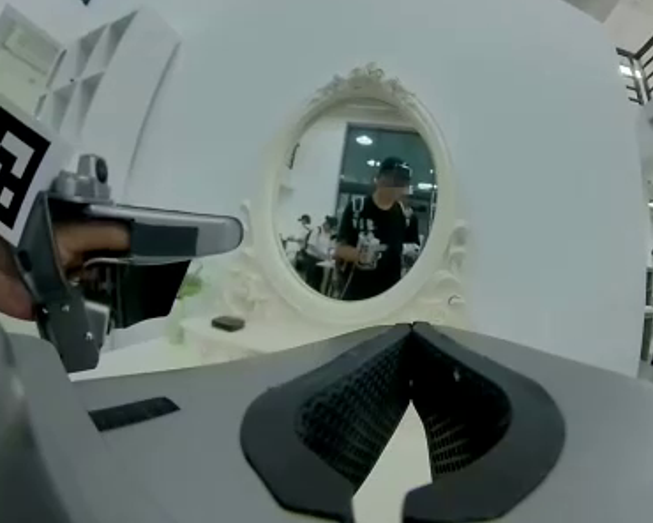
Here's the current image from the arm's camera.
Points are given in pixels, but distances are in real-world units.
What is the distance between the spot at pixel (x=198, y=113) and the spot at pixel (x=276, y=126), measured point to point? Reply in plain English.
Measured point to point, the spot at pixel (x=198, y=113) and the spot at pixel (x=276, y=126) are 35.3 cm apart.

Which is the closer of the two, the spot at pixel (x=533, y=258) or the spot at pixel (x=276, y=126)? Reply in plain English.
When the spot at pixel (x=533, y=258) and the spot at pixel (x=276, y=126) are compared by distance to the camera, the closer is the spot at pixel (x=533, y=258).

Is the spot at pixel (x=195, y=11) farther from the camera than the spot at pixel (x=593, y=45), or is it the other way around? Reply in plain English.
For the spot at pixel (x=195, y=11) versus the spot at pixel (x=593, y=45), the deeper object is the spot at pixel (x=195, y=11).

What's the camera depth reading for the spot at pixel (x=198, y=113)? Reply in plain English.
Judging by eye, the spot at pixel (x=198, y=113) is 86.6 cm from the camera.

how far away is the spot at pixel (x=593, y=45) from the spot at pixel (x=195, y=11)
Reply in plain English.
A string stretched from the spot at pixel (x=195, y=11) to the spot at pixel (x=593, y=45) would measure 174.6 cm.

